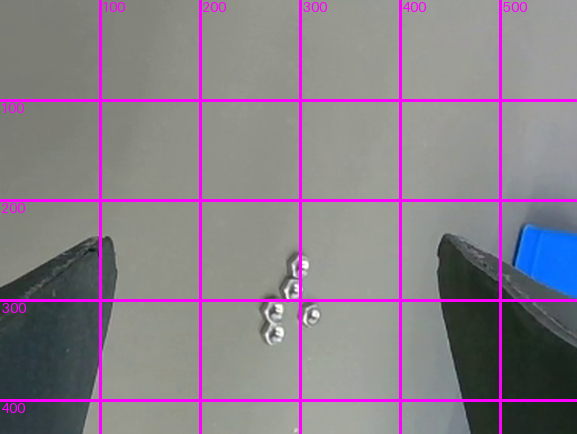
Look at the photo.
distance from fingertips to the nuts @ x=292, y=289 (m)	0.224
